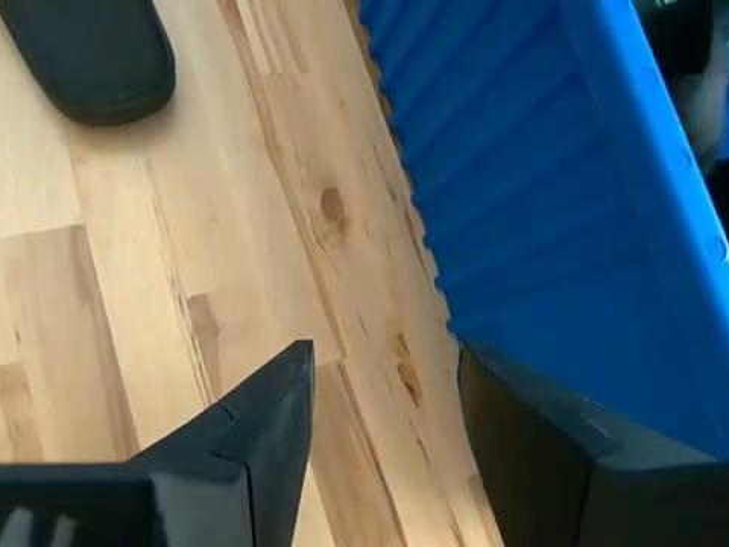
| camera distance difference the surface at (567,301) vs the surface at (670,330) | 2 inches |
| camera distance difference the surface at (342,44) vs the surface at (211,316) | 4 inches |
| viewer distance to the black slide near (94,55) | 11 inches |
